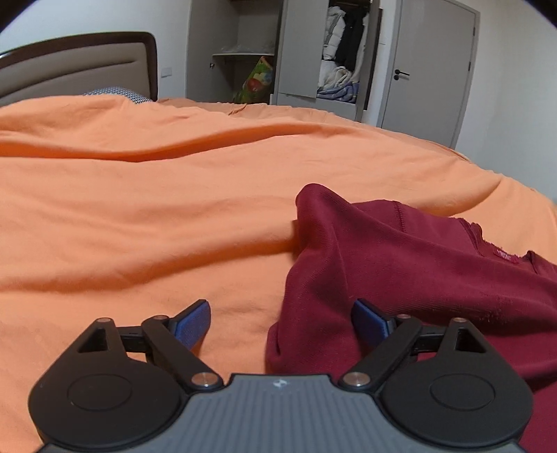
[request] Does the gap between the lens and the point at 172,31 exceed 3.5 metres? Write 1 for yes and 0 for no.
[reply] 0
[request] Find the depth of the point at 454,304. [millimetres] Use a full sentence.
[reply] In this image, the depth of the point at 454,304 is roughly 128 millimetres.
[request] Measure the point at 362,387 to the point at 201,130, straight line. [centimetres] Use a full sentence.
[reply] distance from the point at 362,387 to the point at 201,130 is roughly 44.1 centimetres
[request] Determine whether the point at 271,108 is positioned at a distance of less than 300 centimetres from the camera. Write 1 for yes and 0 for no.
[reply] 1
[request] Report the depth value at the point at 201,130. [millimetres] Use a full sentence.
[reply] The point at 201,130 lies at roughly 406 millimetres from the camera.
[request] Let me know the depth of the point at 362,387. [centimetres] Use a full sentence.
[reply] The depth of the point at 362,387 is 6.1 centimetres.
